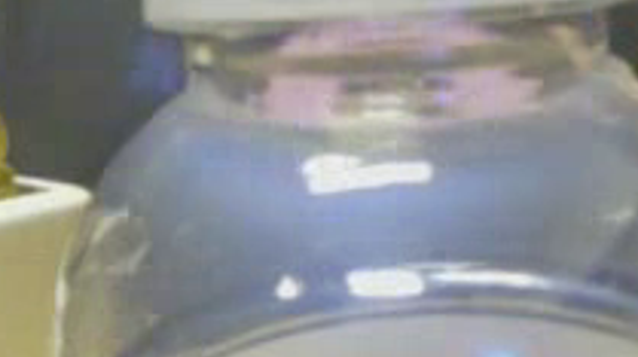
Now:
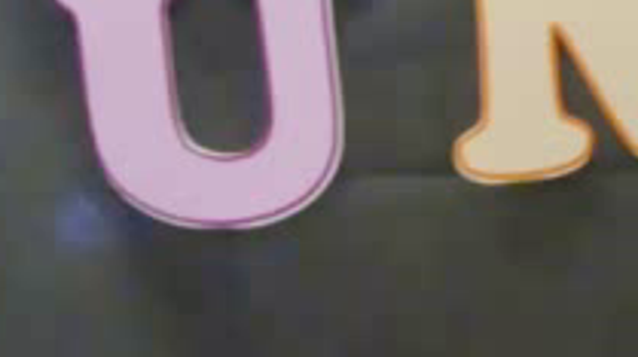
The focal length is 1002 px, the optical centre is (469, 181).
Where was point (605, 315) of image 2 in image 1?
out of view
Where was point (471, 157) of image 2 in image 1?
out of view
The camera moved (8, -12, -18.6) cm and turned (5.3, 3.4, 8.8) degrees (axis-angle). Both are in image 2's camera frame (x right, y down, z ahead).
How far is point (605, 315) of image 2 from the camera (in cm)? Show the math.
Same point in image 1: out of view, so can't triangulate
Depth ≈ 82.9 cm
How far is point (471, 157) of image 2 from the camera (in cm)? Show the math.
Same point in image 1: out of view, so can't triangulate
Depth ≈ 84.0 cm
